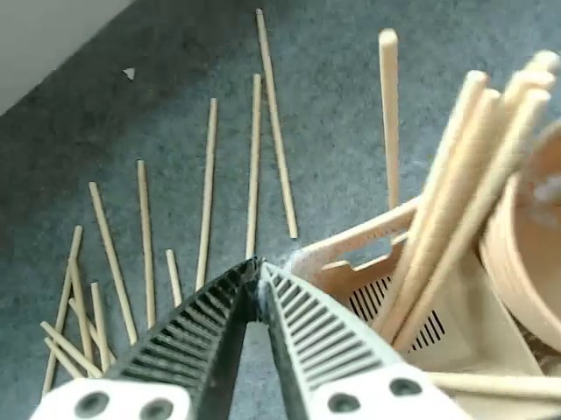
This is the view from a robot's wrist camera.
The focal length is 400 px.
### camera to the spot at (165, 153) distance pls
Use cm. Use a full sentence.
From where the picture was taken, the spot at (165, 153) is about 31.8 centimetres away.

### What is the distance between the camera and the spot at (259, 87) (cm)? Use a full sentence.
The spot at (259, 87) lies at roughly 31.5 centimetres from the camera.

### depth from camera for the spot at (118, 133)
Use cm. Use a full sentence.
In this image, the depth of the spot at (118, 133) is roughly 32.9 centimetres.

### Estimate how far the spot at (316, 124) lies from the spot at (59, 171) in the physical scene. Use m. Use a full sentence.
The spot at (59, 171) and the spot at (316, 124) sit about 0.217 metres from each other.

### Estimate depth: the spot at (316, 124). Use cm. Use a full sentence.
Looking through the camera, the spot at (316, 124) is about 30.5 centimetres away.

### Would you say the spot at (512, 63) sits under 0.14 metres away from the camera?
nope

